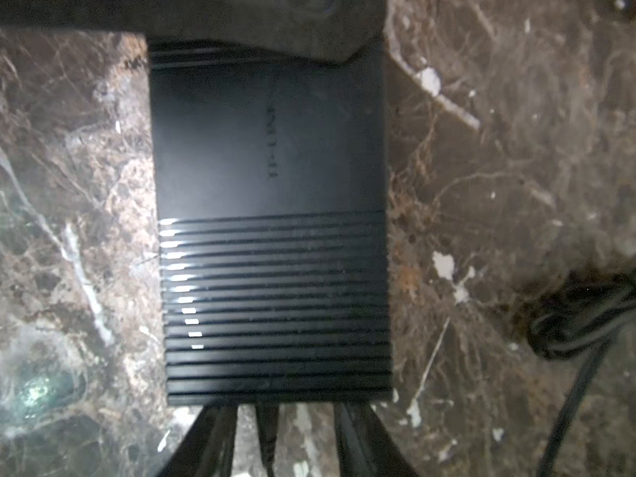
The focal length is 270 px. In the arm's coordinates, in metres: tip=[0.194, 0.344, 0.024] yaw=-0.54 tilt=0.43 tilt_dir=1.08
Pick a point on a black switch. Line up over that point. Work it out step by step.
Black switch: at (271, 231)
Spot straight below the gripper: (283, 371)
Gap right in the picture ≈ -0.002 m
Gap up in the picture ≈ 0.052 m
Picture right, in the arm's axes = (cos(yaw), sin(yaw)) = (cos(-0.54), sin(-0.54)) = (0.858, -0.514)
Picture up, in the arm's axes = (-sin(yaw), cos(yaw)) = (0.514, 0.858)
Move = gap right * picture right + gap up * picture up = -0.002 * (0.858, -0.514) + 0.052 * (0.514, 0.858) = (0.025, 0.046) m
Target = tip + move = (0.194, 0.344) + (0.025, 0.046) = (0.219, 0.390) m
Length of the move = sqrt(0.025^2 + 0.046^2) = 0.052 m
Lined up to begin with (within 0.02 m)? 0.052 >= 0.02, so no
